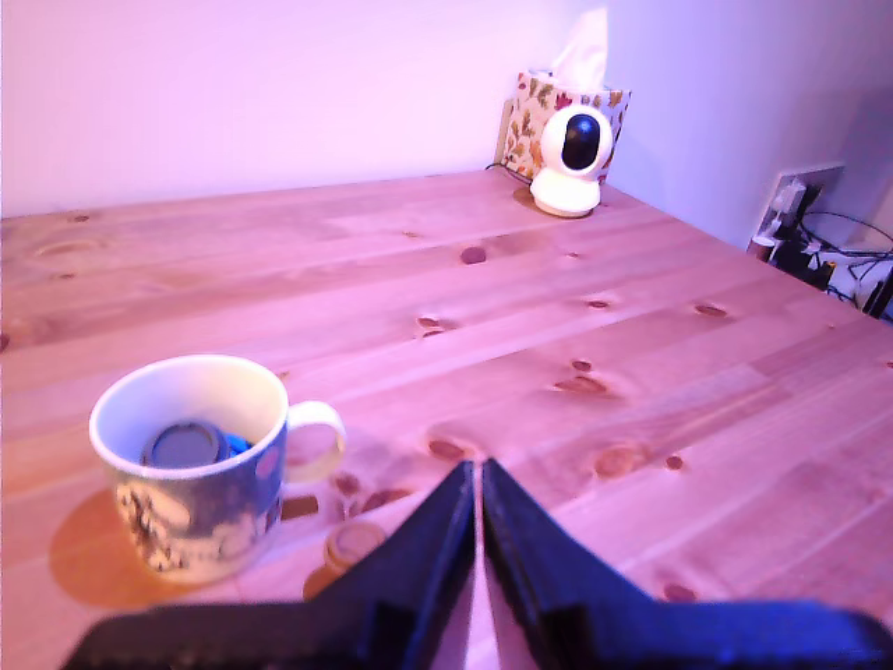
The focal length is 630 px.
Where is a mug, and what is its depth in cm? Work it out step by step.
Position in the image: (200, 522)
Opposite edges: (119, 380), (276, 519)
Apparent span = √((276 - 119)² + (519 - 380)²) = 210 px
Physical span ≈ 9.9 cm
Depth = focal length × physical span / apparent span = 630 × 9.9 / 210 = 29.7 cm
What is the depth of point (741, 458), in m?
0.422
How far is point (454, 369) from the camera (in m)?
0.468
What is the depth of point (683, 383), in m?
0.487
